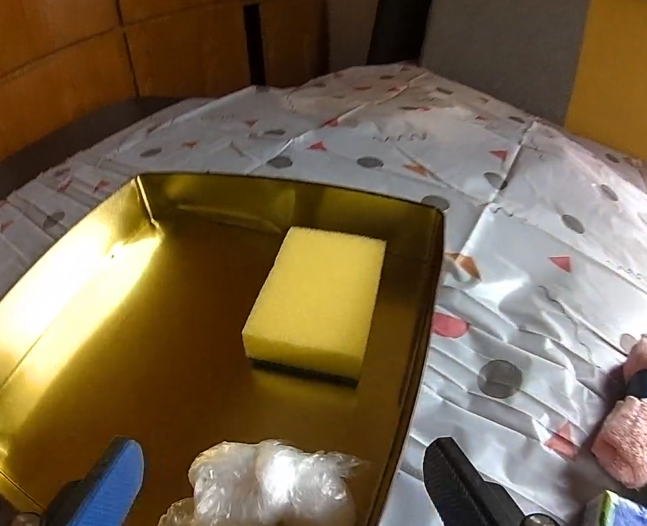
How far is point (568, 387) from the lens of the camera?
222 millimetres

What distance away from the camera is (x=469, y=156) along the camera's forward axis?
457mm

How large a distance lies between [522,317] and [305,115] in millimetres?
427

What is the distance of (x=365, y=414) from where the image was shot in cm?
21.2

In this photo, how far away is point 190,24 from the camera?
2.919ft

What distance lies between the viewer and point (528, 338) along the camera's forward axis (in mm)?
253

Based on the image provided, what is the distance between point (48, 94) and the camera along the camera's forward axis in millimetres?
673

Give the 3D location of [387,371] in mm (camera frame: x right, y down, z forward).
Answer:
(40, 65, 233)

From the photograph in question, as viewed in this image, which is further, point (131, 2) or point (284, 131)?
point (131, 2)

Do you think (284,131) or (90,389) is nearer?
(90,389)

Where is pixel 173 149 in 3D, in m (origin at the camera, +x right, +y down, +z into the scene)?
(-0.197, -0.159, 0.499)

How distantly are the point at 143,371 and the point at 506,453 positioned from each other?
23.0 cm

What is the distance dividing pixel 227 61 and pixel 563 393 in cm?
114.4

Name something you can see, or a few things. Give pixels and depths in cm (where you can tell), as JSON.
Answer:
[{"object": "crumpled clear plastic bag", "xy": [265, 499]}, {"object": "gold metal tray", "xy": [130, 344], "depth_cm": 24.9}, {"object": "yellow sponge", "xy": [318, 304], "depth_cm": 22.8}, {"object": "rolled pink towel", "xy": [640, 415]}]

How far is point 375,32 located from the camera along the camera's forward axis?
993 millimetres

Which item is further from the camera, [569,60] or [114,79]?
[114,79]

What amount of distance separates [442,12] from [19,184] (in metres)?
0.960

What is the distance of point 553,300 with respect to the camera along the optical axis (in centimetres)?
28.4
